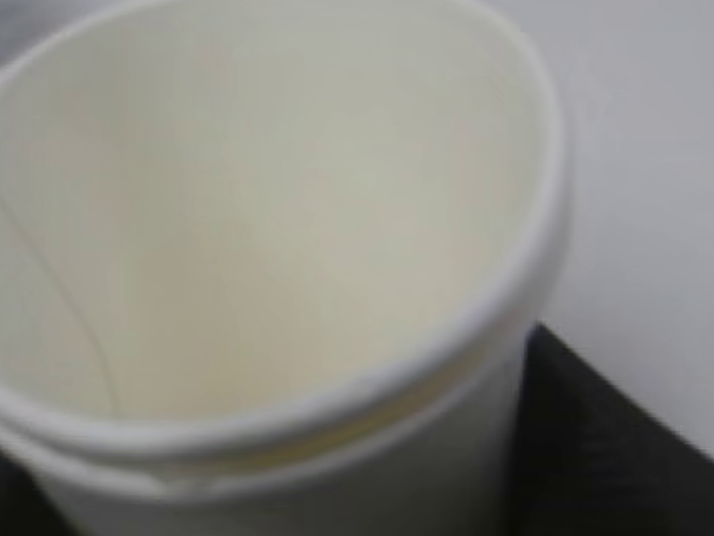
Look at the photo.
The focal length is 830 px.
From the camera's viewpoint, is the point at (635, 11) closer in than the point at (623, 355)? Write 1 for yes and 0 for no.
0
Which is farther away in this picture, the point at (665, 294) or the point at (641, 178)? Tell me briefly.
Farther: the point at (641, 178)
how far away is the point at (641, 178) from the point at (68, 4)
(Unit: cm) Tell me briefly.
Close to 26.0 cm.
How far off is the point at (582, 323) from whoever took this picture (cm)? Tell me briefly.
18.3 cm or so.
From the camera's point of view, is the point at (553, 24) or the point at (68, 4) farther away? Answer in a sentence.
The point at (68, 4) is further away.
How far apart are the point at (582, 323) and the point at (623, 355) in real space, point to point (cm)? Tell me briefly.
Estimated: 1.1 cm.
